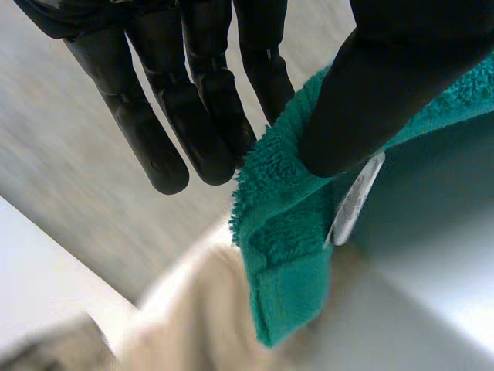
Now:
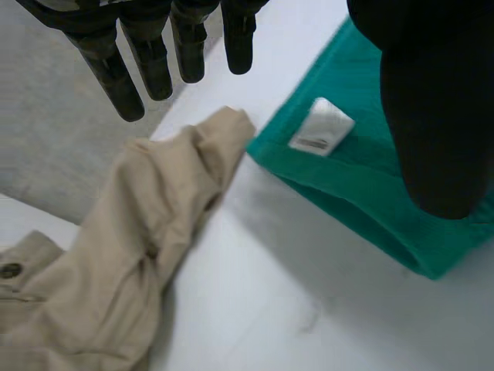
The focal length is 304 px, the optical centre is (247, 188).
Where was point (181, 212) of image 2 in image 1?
[259, 356]
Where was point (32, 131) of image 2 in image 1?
[115, 198]
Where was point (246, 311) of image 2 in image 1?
out of view
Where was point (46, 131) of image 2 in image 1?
[127, 201]
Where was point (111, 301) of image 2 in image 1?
out of view
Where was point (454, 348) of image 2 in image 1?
out of view
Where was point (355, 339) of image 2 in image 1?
out of view
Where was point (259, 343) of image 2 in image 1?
out of view
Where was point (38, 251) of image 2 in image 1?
[83, 345]
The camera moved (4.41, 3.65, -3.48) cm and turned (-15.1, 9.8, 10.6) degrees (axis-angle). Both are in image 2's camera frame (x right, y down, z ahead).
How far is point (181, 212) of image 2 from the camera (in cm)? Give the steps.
Match in image 1: (259, 356)
Lens distortion: small
With the camera's turn undone = (259, 356) rotated by (15.1, -9.8, -10.6) degrees = (229, 263)
Shift in y = 263 − 212 = 51 px
Pixels from centre = 263 − 188 = 75 px
Depth = (focal length × move down − pixels from centre × move ahead) / shift = (304 × 3.65 − 75 × (-3.48)) / 51 = (1109.6 − (-261)) / 51 = 1370.6 / 51 = 26.9 cm
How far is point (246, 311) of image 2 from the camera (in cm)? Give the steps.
Match in image 1: out of view, so can't triangulate
Depth ≈ 19.2 cm
